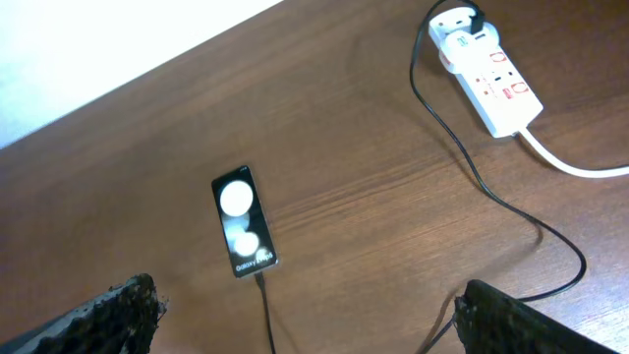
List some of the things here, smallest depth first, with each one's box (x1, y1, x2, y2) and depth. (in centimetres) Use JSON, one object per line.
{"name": "white plug adapter", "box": [429, 7, 543, 138], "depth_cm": 41.8}
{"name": "black smartphone", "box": [211, 166, 278, 277], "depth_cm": 47.5}

